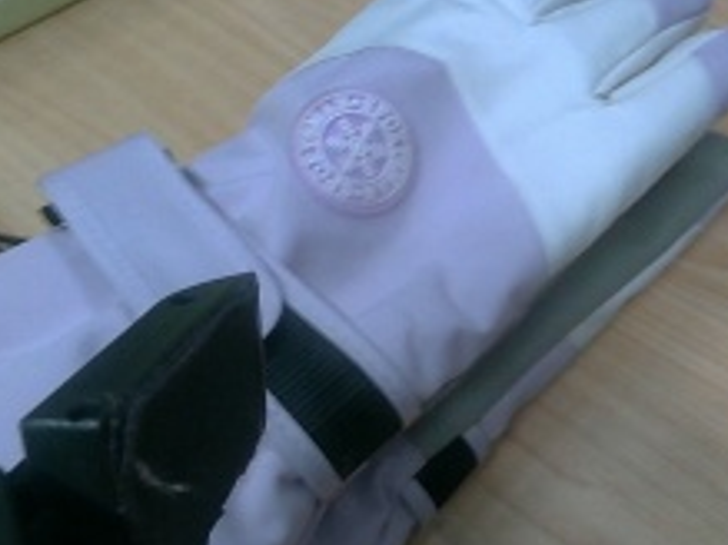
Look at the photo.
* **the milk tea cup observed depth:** not in this picture
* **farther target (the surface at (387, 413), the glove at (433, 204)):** the glove at (433, 204)
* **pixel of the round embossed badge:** (357, 151)
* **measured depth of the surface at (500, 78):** 17.7 centimetres
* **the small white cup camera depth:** small white cup not visible
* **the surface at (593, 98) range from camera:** 17.2 centimetres
